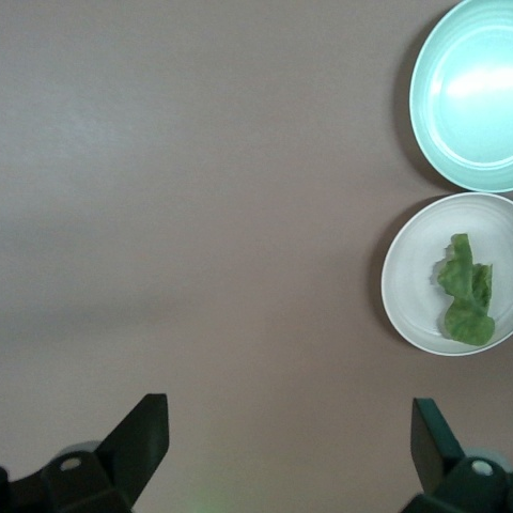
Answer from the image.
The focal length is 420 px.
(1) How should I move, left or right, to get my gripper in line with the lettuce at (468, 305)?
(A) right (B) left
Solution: (A) right
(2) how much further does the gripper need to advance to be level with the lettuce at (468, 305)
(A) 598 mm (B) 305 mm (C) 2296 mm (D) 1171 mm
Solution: (B) 305 mm
